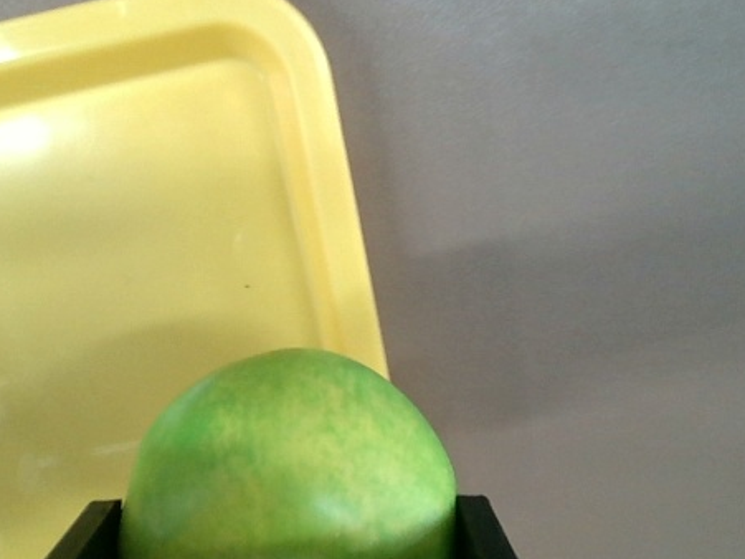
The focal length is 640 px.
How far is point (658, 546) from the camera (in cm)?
30.4
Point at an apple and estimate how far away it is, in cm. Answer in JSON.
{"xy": [289, 510], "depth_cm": 12.4}
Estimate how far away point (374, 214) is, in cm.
25.4
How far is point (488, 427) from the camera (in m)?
0.284
